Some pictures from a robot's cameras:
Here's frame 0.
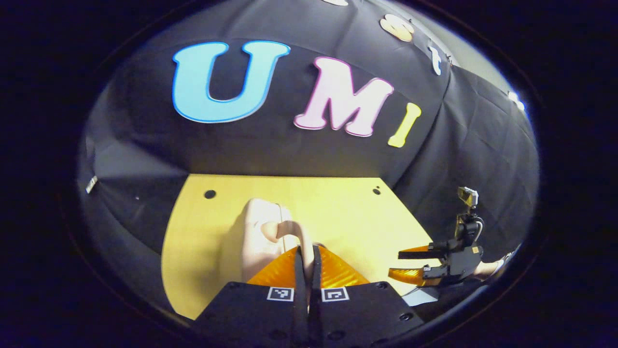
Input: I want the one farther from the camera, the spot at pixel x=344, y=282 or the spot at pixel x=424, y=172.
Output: the spot at pixel x=424, y=172
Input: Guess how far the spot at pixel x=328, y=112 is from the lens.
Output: 52.2 centimeters
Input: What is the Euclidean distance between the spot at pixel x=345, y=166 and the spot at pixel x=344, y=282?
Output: 71.5 centimeters
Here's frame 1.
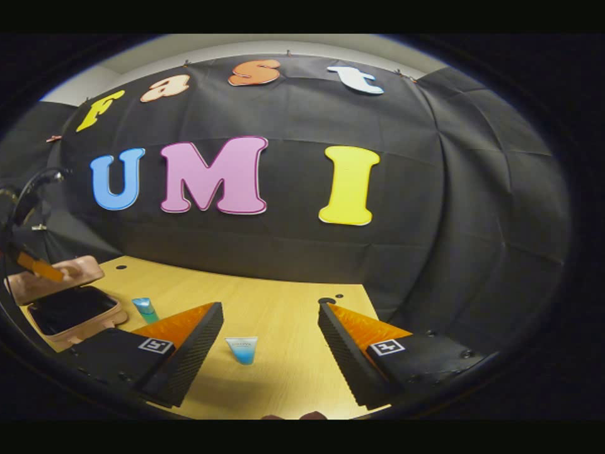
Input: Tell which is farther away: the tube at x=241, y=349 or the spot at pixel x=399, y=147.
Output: the spot at pixel x=399, y=147
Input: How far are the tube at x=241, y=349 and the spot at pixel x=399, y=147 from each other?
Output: 75.2 centimeters
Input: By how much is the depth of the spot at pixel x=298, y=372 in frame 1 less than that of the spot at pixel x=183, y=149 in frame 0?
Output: 17.5 centimeters
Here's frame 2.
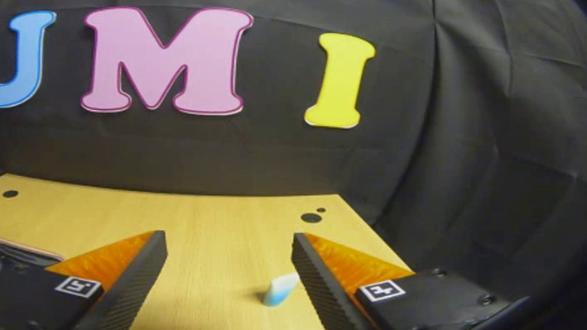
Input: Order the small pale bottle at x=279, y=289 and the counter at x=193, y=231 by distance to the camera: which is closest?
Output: the small pale bottle
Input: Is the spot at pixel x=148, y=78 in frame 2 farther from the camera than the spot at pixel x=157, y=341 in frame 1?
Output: yes
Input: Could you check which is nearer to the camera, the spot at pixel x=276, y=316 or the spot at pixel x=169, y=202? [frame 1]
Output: the spot at pixel x=276, y=316
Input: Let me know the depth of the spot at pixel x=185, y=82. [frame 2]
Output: 47.1 centimeters
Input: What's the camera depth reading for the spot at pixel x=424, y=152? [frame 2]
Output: 80.6 centimeters
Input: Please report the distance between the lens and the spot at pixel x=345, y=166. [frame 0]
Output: 76.1 centimeters
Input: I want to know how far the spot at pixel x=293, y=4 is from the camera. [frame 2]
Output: 46.6 centimeters
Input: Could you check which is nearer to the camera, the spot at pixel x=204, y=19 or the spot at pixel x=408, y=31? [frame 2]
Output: the spot at pixel x=204, y=19
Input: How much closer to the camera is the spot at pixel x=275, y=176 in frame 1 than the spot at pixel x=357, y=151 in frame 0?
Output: 17.1 centimeters
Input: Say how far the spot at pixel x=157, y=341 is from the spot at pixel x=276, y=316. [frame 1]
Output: 45.6 centimeters
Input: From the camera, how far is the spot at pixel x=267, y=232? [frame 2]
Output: 58.3 centimeters
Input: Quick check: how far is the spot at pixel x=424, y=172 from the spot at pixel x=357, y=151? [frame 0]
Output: 72.4 centimeters
